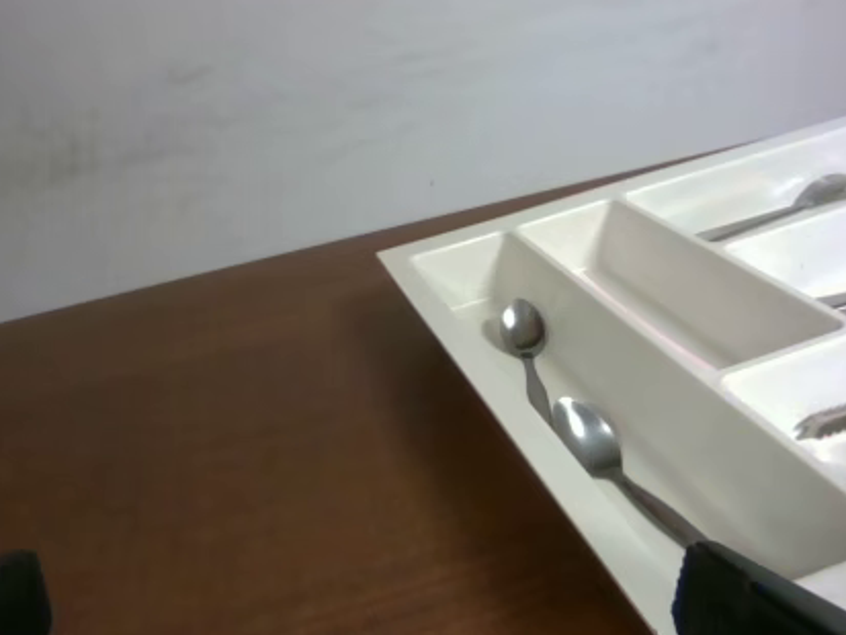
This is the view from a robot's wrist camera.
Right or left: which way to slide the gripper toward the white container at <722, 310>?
right
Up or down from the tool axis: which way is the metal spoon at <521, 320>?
down
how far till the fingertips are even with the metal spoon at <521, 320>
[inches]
12.5 inches
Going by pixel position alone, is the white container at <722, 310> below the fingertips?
no
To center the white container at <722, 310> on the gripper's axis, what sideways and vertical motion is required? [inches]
right 8.1 inches, down 3.1 inches
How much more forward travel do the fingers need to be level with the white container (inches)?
11.1 inches
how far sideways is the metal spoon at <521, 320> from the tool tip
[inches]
right 3.9 inches
